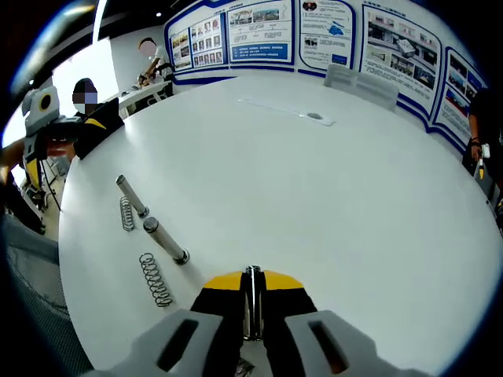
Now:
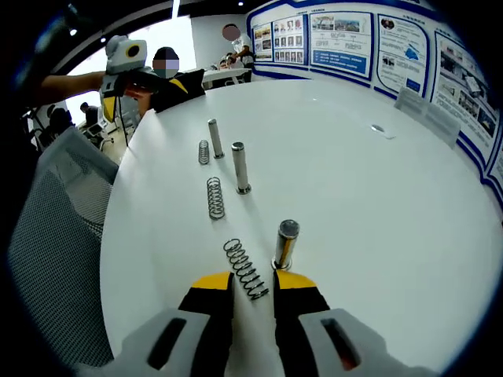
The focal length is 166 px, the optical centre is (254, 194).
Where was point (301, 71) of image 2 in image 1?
[222, 70]
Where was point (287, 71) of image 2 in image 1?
[208, 74]
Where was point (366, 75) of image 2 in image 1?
[289, 60]
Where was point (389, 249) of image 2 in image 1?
[369, 269]
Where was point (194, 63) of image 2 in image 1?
[116, 86]
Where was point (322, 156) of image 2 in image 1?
[262, 177]
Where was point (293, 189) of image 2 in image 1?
[239, 239]
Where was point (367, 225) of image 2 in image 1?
[338, 253]
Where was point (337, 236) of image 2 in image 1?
[308, 282]
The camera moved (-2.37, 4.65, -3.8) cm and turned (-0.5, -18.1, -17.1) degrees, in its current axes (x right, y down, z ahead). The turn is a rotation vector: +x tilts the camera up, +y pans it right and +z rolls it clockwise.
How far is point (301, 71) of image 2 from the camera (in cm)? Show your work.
Match in image 1: (222, 70)
Lens distortion: too large to triangulate
Depth ≈ 236.0 cm
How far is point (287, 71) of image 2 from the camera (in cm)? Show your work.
Match in image 1: (208, 74)
Lens distortion: too large to triangulate
Depth ≈ 270.5 cm
